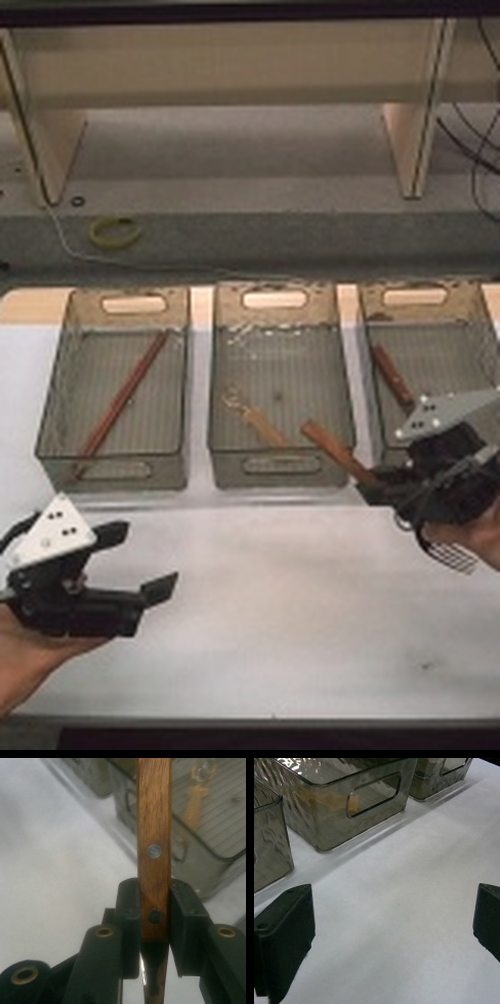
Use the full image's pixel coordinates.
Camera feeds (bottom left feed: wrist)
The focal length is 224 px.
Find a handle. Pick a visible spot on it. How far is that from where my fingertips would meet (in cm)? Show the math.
Where the fingertips would meet: pixel (150, 894), depth ≈ 11.2 cm
Handle: pixel (154, 835), depth ≈ 8.1 cm
Ahead = object depth - fingertip depth = 8.1 - 11.2 = -3.1 cm
Right of the fingertips ≈ -0.1 cm
Down from the fingertips ≈ -2.3 cm
Distance = √(ahead² + right² + down²) = √((-3.1)² + (-0.1)² + (-2.3)²) = 3.9 cm
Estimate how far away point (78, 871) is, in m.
0.239
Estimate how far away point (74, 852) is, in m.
0.250
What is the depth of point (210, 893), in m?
0.201
